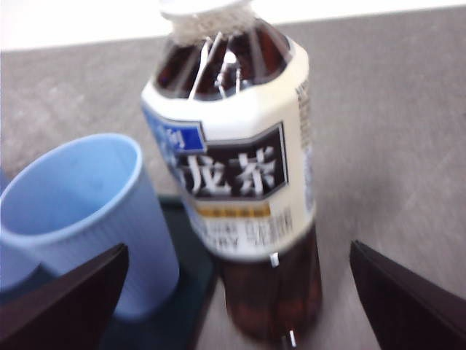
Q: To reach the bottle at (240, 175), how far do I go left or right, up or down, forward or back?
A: Left: 0.000 meters; up: 0.034 meters; back: 0.008 meters.
